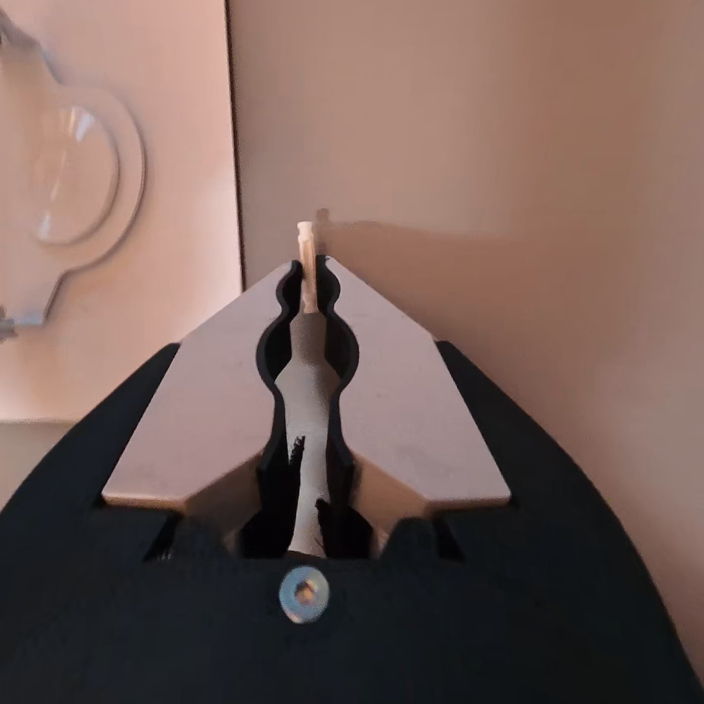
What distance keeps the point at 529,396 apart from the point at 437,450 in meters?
0.086

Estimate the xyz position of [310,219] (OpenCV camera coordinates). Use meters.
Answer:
(-0.018, -0.053, 0.158)

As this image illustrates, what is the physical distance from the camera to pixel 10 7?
0.573ft

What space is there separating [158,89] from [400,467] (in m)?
0.188

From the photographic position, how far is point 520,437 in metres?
0.079

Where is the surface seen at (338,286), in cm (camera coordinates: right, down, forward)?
(-0.5, -2.0, 11.7)

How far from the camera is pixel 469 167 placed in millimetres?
144

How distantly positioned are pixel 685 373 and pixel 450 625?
0.127 m

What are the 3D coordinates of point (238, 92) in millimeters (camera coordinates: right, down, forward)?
(-48, -110, 159)

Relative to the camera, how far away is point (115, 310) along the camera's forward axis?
0.584 feet

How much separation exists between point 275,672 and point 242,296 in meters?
0.081

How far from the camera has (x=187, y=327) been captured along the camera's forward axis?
17.1 cm

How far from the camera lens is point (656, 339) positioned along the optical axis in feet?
0.458

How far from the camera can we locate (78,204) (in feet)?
0.552

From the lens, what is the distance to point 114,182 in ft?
0.538

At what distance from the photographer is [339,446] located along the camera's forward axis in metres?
0.074
